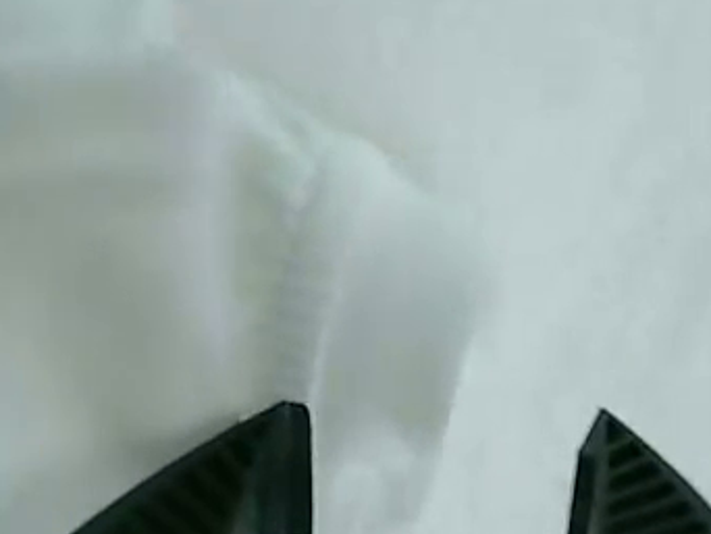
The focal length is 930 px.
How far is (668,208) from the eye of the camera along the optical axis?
0.471 ft

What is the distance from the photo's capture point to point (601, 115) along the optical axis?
140 mm

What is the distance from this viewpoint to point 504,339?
0.14 metres

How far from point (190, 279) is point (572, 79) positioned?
6.3 centimetres

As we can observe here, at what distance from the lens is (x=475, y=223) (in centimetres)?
14.1

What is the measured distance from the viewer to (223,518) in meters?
0.11

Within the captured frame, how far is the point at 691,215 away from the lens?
0.14 m

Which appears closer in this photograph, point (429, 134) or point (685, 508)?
point (685, 508)

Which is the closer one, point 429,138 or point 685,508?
point 685,508

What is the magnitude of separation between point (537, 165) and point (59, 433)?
0.270 feet

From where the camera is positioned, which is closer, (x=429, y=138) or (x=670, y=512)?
(x=670, y=512)

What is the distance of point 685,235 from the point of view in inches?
5.69

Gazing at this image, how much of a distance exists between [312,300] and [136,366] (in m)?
0.03

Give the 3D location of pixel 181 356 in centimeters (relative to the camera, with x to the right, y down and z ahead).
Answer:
(-2.6, 1.3, 13.8)

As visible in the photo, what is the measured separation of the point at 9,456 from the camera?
0.466 feet

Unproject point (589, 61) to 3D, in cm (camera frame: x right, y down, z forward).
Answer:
(3.4, -3.0, 13.8)

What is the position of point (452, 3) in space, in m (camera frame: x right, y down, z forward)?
(0.014, -0.038, 0.135)

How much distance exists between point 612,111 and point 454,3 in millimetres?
28

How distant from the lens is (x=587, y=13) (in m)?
0.14

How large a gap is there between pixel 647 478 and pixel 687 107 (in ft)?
0.19

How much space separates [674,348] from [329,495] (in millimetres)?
59
